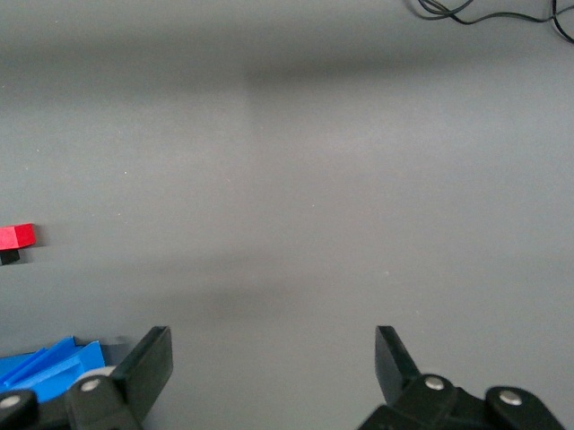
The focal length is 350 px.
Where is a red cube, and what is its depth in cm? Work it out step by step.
Location: (16, 236)
Endpoints: (15, 224), (19, 249)
Size in the image = √((19 − 15)² + (249 − 224)²) = 25 px
True size ≈ 4.1 cm
Depth = focal length × true size ÷ size in the image = 350 × 4.1 ÷ 25 = 57.4 cm
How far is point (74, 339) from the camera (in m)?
0.613
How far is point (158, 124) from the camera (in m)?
0.548
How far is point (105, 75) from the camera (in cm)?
54.0
